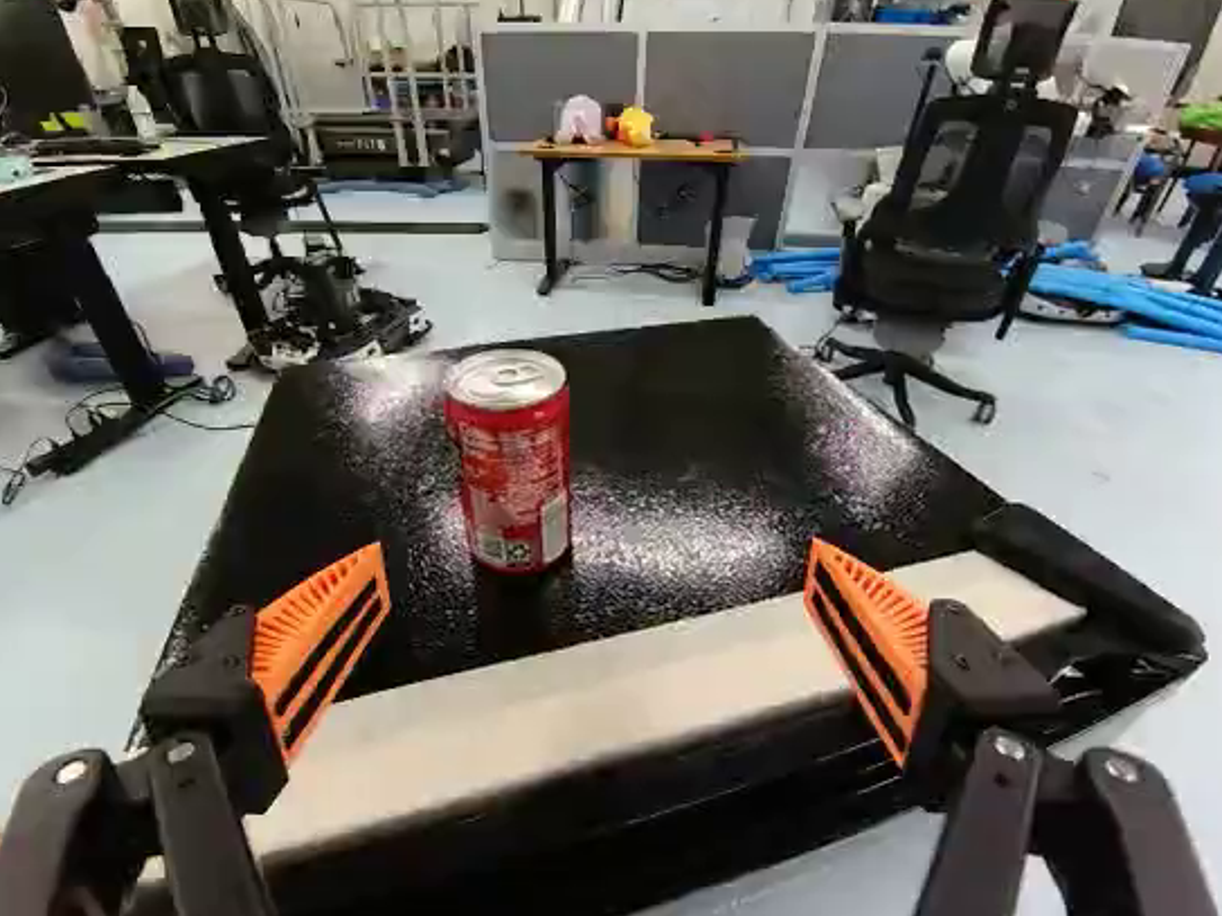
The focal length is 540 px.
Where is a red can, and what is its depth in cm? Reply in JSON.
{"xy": [509, 469], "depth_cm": 24.9}
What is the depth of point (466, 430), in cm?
24.4
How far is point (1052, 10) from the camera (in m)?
1.18
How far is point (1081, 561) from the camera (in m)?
0.27
